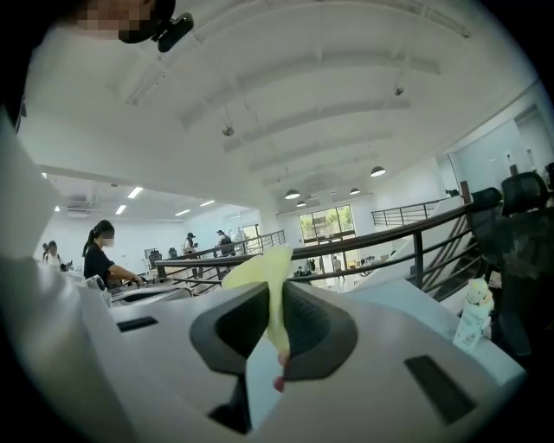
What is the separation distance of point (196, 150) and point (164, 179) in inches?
47.79

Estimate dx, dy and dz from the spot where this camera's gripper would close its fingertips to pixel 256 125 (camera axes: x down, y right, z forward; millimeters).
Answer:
(-2480, -547, 2971)

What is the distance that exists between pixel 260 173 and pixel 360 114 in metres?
4.248

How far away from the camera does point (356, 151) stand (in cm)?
453.3

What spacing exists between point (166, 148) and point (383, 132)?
6.485 m

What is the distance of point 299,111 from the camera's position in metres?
2.809

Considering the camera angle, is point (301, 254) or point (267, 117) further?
point (267, 117)

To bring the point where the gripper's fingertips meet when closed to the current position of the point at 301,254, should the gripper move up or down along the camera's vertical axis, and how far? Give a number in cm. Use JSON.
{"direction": "down", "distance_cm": 24.5}

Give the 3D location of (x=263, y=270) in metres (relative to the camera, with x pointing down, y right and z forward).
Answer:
(0.050, -0.012, 0.110)

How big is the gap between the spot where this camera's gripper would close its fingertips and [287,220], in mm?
7058

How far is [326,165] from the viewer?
5.423 metres

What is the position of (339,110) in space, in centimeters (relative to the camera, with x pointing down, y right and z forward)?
(-287.7, 172.1, 274.7)

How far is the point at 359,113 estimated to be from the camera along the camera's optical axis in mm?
2784

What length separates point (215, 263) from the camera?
112.1 cm

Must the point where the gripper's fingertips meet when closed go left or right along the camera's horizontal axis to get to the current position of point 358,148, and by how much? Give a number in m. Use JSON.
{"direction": "right", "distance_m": 3.272}

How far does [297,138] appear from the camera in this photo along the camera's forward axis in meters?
3.820

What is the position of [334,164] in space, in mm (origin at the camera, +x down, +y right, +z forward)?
(-2262, 2590, 5308)

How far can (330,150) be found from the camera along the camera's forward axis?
4432 millimetres

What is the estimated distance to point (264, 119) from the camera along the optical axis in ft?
9.662

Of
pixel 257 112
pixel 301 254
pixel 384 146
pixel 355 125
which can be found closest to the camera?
pixel 301 254

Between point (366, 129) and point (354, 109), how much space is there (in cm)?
114.8

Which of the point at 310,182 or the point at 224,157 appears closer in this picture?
the point at 224,157

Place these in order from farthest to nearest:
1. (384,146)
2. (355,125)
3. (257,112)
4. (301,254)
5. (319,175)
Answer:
(319,175) → (384,146) → (355,125) → (257,112) → (301,254)

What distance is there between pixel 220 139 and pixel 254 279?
4095 millimetres

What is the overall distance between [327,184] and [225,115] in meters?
5.766

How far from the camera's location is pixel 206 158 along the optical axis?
2.942m

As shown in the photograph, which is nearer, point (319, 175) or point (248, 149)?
point (248, 149)
